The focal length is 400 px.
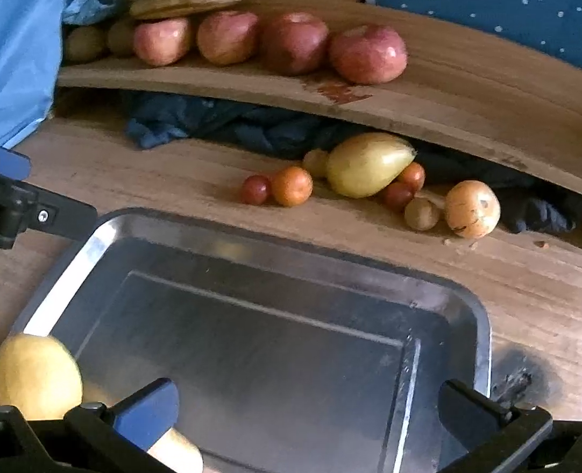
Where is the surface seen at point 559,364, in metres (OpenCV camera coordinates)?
(0.177, 0.079, 0.212)

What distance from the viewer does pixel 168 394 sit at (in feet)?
0.36

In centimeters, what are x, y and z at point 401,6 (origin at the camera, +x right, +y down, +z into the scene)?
(10.5, -23.1, 34.2)

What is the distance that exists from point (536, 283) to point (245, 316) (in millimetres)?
217

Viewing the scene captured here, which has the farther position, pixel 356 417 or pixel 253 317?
pixel 253 317

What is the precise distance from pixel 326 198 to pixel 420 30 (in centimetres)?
19.4

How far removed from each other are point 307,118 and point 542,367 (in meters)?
0.28

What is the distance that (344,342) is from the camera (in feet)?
0.75

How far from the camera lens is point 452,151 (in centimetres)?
32.1

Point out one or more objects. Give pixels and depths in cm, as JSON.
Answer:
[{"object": "orange fruit", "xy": [472, 207], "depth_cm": 27.7}, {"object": "yellow-green mango", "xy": [368, 165], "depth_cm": 30.0}, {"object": "steel tray", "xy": [476, 324], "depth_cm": 22.2}, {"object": "dotted blue panel", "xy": [572, 22], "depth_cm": 27.2}, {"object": "yellow mango", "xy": [34, 376], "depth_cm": 16.2}]

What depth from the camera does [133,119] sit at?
15.58 inches

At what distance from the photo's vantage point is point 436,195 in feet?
1.11

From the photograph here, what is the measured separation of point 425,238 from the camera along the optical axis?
0.976 feet

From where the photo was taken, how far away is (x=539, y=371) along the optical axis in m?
0.21

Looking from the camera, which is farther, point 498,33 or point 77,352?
point 498,33

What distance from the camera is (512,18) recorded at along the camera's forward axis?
0.30 metres

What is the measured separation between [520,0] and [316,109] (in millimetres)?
228

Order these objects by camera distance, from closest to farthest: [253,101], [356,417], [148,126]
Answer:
[356,417], [253,101], [148,126]
